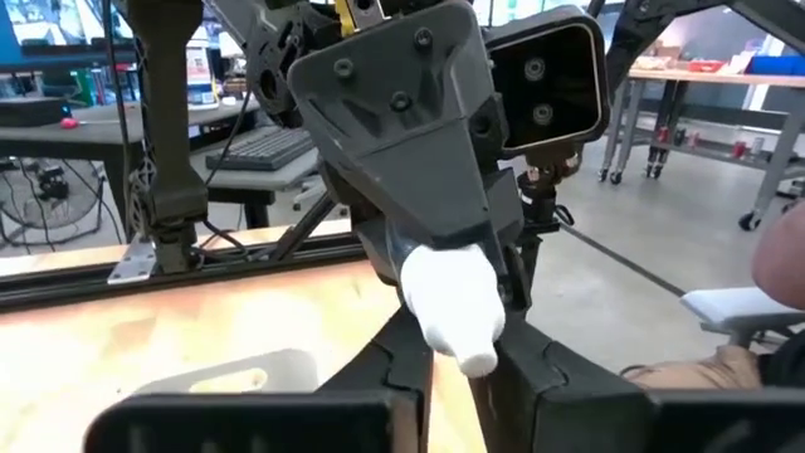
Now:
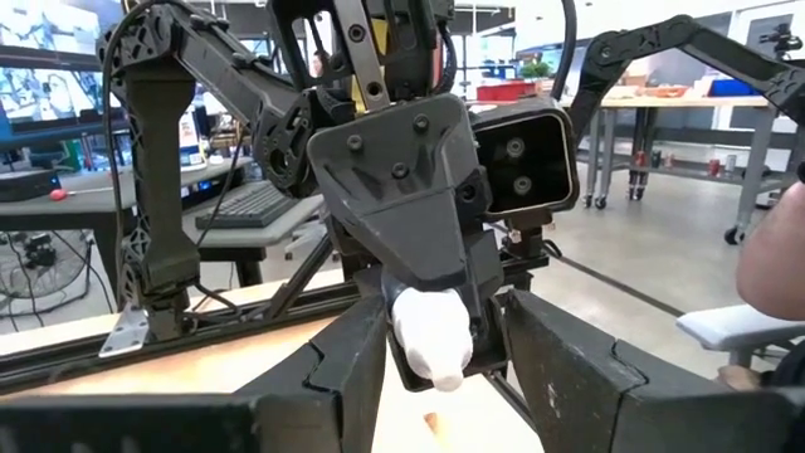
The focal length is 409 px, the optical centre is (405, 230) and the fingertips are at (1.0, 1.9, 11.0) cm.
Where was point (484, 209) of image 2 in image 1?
[500, 144]
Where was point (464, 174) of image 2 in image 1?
[478, 101]
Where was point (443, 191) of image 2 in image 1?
[455, 123]
